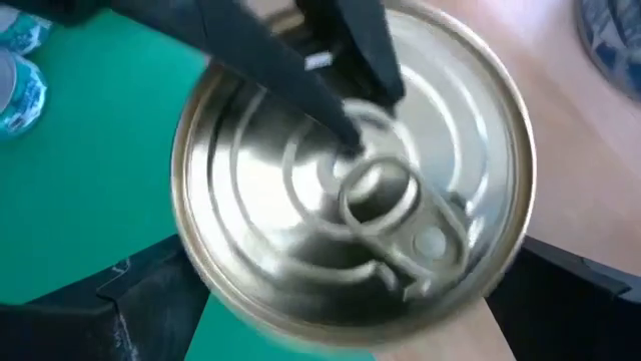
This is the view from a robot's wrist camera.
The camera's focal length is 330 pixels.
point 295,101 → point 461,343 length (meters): 0.244
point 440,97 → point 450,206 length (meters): 0.028
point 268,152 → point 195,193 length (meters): 0.020
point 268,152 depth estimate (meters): 0.083
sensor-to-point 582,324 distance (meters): 0.066
